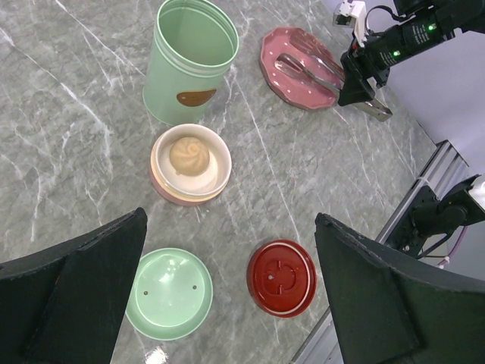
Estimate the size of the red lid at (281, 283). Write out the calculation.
Actual size ~ 11.6 cm
Opposite edges: (281, 240), (281, 316)
Apparent size = 316 - 240 = 76 px
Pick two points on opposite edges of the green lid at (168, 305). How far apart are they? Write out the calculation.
Actual size ~ 11.3 cm
Opposite edges: (159, 339), (184, 250)
Apparent size = sqrt((184 - 159)**2 + (339 - 250)**2) = 92 px
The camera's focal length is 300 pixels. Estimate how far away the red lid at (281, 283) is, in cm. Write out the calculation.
Distance = focal length * actual size / apparent size = 300 * 11.6 / 76 = 45.8 cm
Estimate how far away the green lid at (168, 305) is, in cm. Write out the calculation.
Distance = focal length * actual size / apparent size = 300 * 11.3 / 92 = 36.8 cm
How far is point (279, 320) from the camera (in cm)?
45.6
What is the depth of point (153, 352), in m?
0.378
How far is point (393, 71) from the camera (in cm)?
76.5
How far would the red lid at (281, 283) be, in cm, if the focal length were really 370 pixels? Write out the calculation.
Distance = focal length * actual size / apparent size = 370 * 11.6 / 76 = 56.5 cm
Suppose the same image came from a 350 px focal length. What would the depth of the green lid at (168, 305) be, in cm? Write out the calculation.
Distance = focal length * actual size / apparent size = 350 * 11.3 / 92 = 43.0 cm
